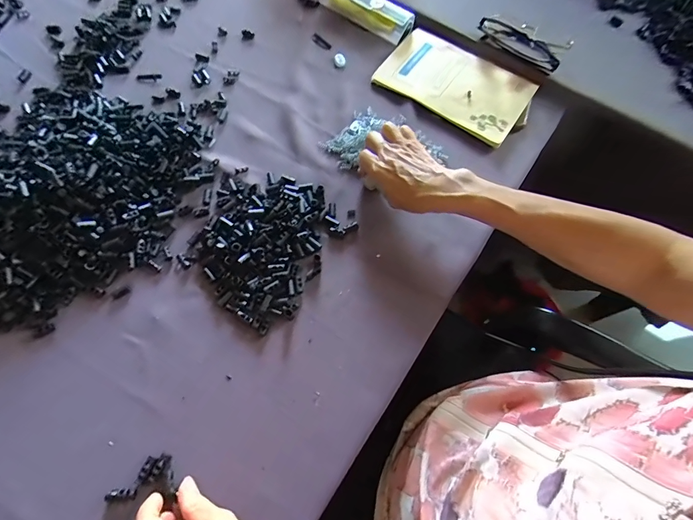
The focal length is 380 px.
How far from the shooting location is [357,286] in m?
0.428

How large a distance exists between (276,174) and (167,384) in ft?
0.889

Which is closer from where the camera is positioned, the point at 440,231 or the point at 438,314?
the point at 438,314

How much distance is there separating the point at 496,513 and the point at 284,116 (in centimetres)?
49.5

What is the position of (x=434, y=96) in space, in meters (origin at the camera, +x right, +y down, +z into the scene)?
(0.127, -0.236, 0.543)

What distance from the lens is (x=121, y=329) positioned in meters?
0.391

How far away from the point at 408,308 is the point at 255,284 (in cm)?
17.1

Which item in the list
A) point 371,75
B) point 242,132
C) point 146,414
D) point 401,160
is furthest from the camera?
point 371,75

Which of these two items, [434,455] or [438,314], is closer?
[434,455]

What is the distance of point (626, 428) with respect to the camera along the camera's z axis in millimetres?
241

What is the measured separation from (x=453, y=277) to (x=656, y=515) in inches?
10.52

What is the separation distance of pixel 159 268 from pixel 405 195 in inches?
11.25

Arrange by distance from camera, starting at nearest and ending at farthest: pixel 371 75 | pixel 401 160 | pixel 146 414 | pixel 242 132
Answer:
pixel 146 414 < pixel 401 160 < pixel 242 132 < pixel 371 75

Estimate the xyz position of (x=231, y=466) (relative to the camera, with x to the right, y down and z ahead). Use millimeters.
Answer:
(-106, 190, 347)

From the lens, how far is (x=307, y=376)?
1.254ft

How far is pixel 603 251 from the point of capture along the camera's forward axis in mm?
361

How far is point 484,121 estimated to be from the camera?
20.83 inches

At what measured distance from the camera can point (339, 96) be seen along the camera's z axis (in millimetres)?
545

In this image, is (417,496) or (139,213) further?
(139,213)

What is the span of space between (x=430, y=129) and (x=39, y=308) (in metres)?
0.511

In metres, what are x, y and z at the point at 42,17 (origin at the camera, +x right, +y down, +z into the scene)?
(-0.463, -0.369, 0.574)

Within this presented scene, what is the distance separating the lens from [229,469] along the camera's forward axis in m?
0.346

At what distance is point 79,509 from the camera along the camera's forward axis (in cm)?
33.1
